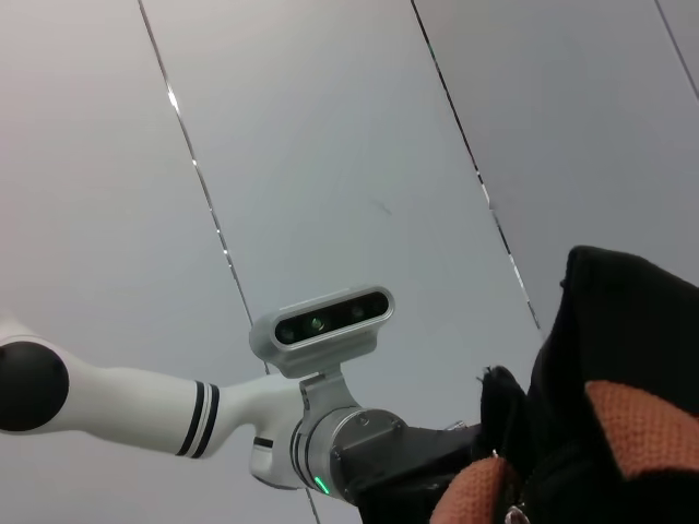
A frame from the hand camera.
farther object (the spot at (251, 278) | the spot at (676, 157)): the spot at (251, 278)
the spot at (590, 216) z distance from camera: 80.7 cm
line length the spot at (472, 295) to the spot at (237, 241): 34.7 cm
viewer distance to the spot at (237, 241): 89.4 cm
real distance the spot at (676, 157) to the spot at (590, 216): 15.3 cm
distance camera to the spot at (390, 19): 97.5 cm
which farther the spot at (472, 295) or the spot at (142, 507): the spot at (472, 295)
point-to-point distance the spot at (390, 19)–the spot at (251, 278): 43.3 cm
